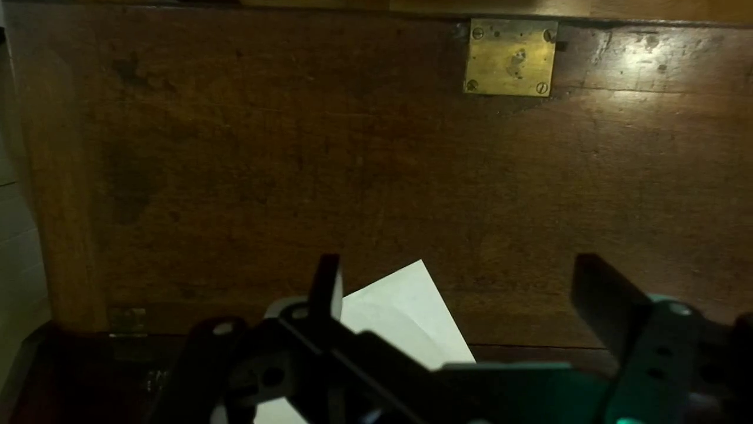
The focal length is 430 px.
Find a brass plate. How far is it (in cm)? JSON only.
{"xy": [510, 45], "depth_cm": 39.3}
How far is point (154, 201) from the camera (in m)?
0.432
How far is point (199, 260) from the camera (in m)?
0.447
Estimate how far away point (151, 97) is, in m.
0.406
